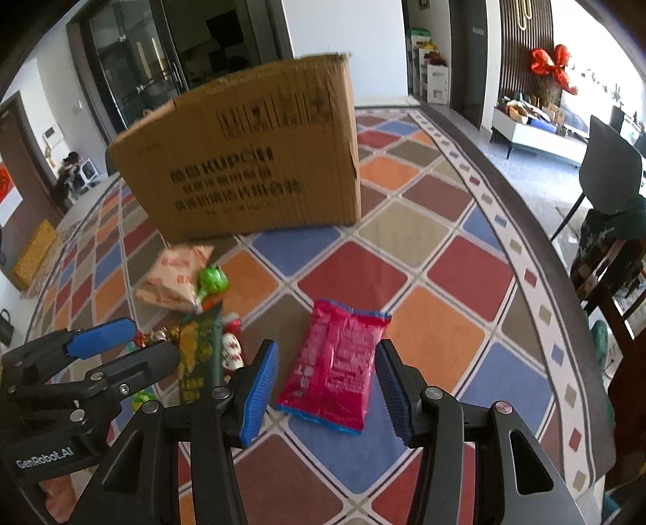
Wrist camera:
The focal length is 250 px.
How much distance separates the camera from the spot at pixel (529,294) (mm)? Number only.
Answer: 163
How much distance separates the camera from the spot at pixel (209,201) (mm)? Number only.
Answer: 209
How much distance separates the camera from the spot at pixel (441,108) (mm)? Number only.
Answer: 2440
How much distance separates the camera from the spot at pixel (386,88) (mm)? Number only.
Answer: 1056
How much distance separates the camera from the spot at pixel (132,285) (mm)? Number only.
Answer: 239
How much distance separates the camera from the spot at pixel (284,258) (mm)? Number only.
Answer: 223
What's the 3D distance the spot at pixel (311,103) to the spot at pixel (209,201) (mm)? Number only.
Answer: 132
